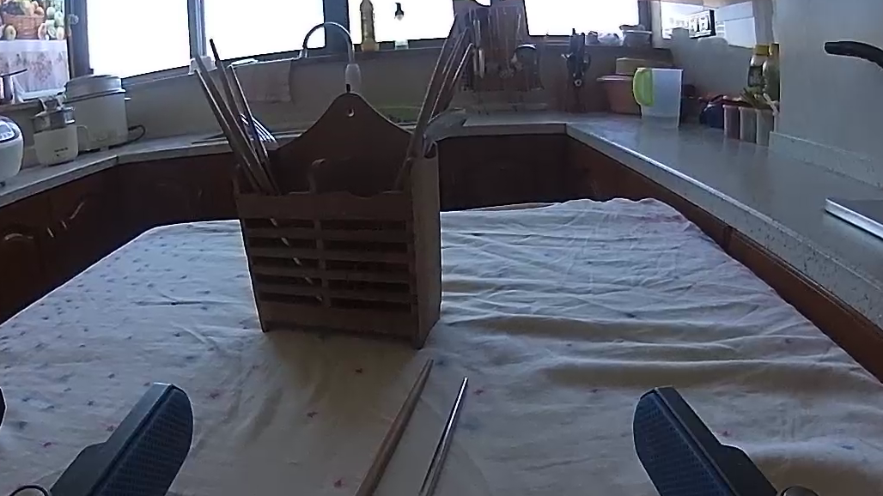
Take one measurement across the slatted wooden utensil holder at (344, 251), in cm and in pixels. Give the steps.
Real span ≈ 18.6 cm
Edge pixels: (333, 102), (341, 331)
Span in pixels = √((341 - 333)² + (331 - 102)²) = 229 px
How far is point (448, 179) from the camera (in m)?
1.50
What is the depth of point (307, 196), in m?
0.38
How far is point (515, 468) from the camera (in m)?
0.25
